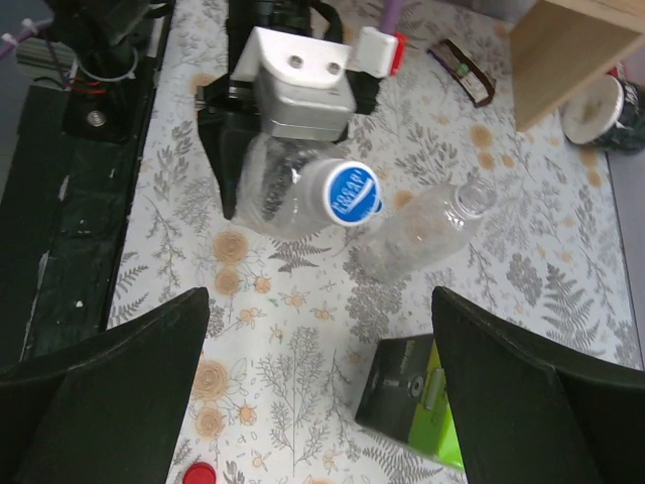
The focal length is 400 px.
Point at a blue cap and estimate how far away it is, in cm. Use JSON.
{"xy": [355, 201], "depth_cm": 17.6}
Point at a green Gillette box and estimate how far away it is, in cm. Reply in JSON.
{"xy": [404, 405], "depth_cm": 34.6}
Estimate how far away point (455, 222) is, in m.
0.333
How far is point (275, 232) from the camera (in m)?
0.226
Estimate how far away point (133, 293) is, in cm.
42.0
